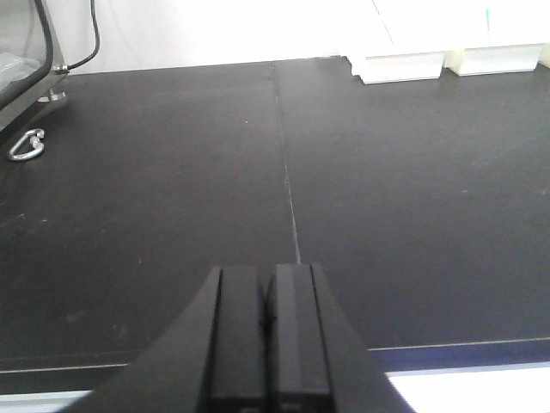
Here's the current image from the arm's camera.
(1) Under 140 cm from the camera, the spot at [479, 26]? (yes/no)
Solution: yes
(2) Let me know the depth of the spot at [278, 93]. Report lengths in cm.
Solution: 72.6 cm
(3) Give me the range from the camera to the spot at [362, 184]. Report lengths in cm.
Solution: 45.1 cm
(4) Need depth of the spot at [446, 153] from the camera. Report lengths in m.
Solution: 0.494 m
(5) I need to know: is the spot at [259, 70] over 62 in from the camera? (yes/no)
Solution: no
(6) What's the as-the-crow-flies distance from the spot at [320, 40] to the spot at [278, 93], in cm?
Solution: 25.6 cm
